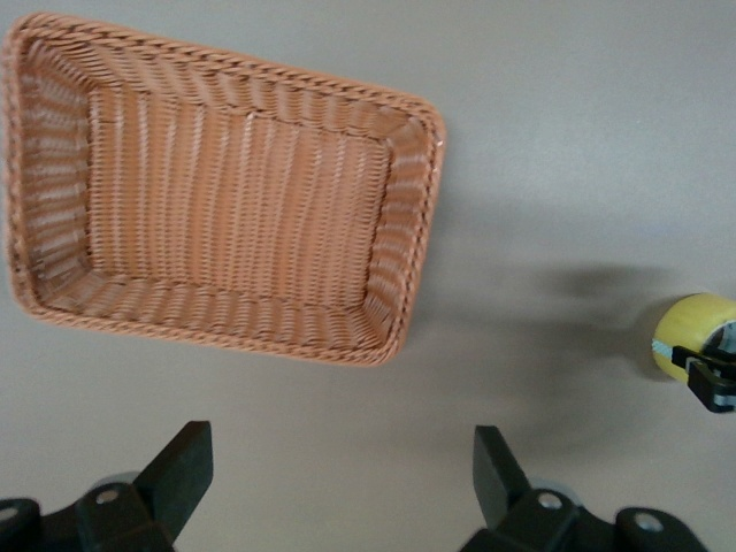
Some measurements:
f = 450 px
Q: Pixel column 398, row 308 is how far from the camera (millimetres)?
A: 417 mm
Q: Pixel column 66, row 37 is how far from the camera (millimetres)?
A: 331 mm
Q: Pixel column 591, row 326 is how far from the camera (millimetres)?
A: 515 mm
